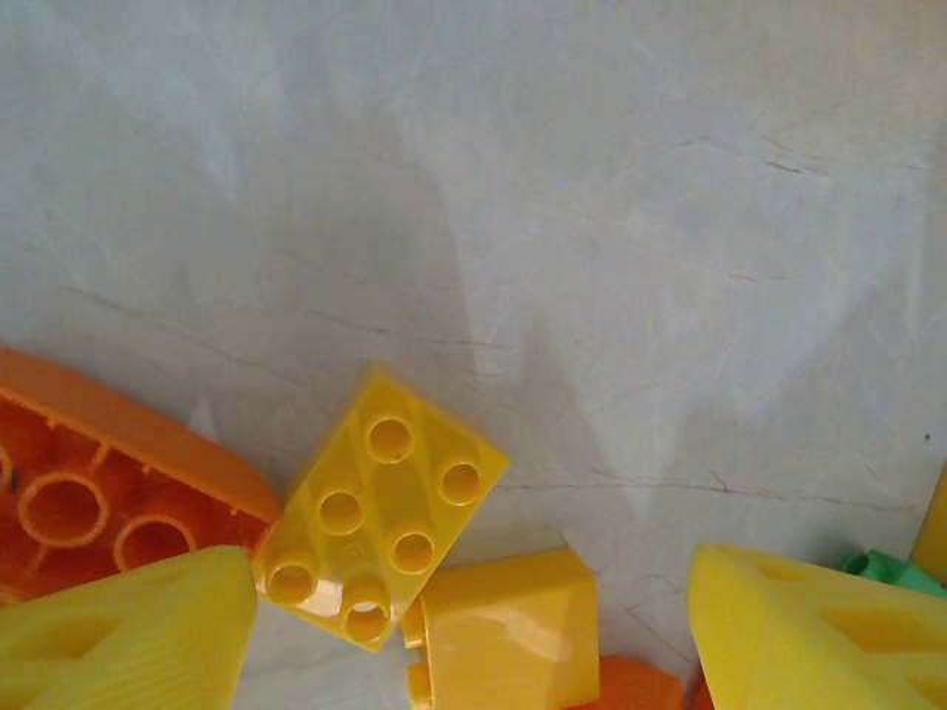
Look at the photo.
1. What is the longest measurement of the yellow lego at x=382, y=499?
I make the yellow lego at x=382, y=499 about 5 cm.
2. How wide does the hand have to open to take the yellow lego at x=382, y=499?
About 3 cm.
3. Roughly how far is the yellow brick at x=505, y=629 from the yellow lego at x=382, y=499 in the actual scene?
Around 4 cm.
